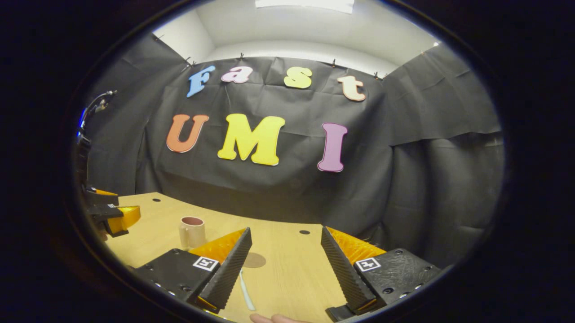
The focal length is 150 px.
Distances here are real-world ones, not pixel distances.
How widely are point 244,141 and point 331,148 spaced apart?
1.595 ft

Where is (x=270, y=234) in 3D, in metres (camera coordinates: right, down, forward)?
(-0.083, 0.332, 0.540)

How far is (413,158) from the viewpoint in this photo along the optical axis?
55.6 centimetres

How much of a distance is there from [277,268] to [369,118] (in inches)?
38.26

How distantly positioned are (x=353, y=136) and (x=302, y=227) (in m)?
0.630

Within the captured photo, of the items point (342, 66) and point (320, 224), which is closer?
point (320, 224)

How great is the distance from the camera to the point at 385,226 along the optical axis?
63.1cm

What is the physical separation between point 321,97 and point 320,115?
167mm

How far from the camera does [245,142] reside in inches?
30.87

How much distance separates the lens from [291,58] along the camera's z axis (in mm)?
883

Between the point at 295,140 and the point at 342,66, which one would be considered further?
the point at 342,66

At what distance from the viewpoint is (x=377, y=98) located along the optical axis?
0.799 m

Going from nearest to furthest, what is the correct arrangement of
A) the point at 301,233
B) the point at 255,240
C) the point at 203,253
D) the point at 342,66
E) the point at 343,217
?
1. the point at 203,253
2. the point at 255,240
3. the point at 301,233
4. the point at 343,217
5. the point at 342,66

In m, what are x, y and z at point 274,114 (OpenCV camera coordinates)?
(-0.093, -0.343, 0.807)

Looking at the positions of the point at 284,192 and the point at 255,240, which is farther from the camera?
the point at 284,192

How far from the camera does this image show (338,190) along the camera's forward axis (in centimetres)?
75.2

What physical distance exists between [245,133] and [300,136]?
32.0 centimetres

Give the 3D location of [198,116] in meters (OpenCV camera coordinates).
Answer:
(-0.629, -0.381, 0.800)

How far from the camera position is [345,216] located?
2.403 feet

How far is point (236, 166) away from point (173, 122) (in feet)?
2.333

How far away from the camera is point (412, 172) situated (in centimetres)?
54.9

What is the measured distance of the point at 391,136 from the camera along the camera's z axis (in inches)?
28.40

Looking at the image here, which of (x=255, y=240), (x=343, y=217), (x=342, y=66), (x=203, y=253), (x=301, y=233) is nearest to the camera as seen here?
(x=203, y=253)
